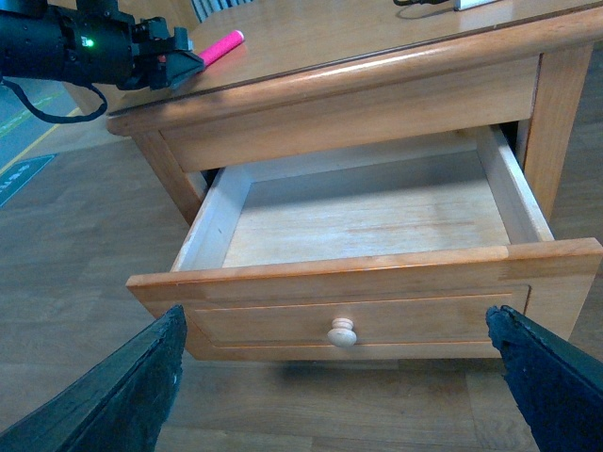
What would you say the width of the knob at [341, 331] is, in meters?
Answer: ~0.023 meters
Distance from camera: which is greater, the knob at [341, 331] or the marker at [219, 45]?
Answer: The marker
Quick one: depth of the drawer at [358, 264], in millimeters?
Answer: ~280 millimeters
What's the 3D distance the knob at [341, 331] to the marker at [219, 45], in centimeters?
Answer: ~35.8 centimeters
